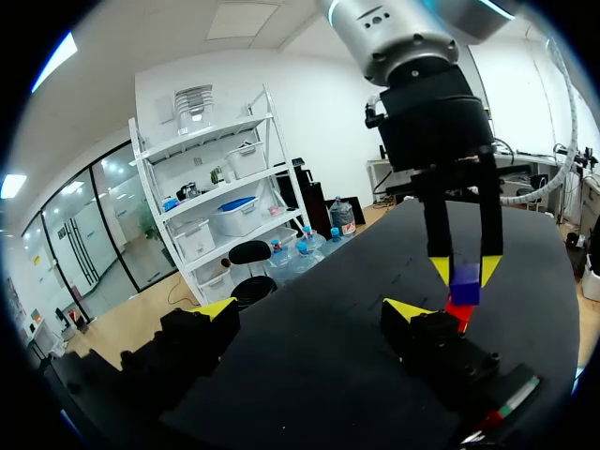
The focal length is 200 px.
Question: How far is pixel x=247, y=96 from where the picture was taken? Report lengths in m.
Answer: Its depth is about 1.558m.

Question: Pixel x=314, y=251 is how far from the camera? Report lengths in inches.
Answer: Around 53.2in.

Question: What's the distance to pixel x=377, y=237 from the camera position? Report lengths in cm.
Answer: Maybe 56.8cm.

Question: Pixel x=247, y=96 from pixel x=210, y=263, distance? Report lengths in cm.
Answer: Roughly 162.1cm in a straight line.

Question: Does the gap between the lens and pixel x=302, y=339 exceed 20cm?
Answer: yes

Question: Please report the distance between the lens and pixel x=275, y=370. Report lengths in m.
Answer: Approximately 0.251m.

